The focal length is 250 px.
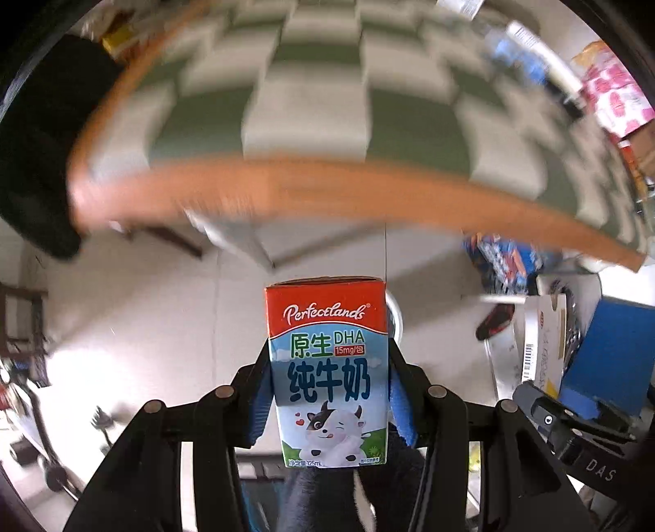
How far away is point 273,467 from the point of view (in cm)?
71.3

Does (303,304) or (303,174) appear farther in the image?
(303,174)

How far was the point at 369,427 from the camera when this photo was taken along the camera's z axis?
89mm

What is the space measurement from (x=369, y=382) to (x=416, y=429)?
1.28 inches

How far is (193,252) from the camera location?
76.7 centimetres

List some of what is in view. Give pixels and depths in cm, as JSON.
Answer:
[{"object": "checkered tabletop", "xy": [310, 102], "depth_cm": 12.5}, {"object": "upright milk carton", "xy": [327, 368], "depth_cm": 9.2}]

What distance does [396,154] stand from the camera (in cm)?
13.0

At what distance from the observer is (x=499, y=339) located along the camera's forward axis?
838 millimetres

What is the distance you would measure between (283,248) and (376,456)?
805 mm

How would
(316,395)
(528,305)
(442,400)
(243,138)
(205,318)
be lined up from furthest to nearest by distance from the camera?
(205,318), (528,305), (243,138), (316,395), (442,400)

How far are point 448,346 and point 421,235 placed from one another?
0.431 metres

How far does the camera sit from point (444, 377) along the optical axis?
0.824 m

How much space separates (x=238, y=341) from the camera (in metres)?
0.798

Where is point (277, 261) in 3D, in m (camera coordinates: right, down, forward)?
(-0.172, -0.060, 0.843)

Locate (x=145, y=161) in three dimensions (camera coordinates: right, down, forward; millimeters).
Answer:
(-121, -78, 120)

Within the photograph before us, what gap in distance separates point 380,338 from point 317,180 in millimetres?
96

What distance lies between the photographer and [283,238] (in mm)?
855

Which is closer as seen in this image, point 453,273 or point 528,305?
point 528,305
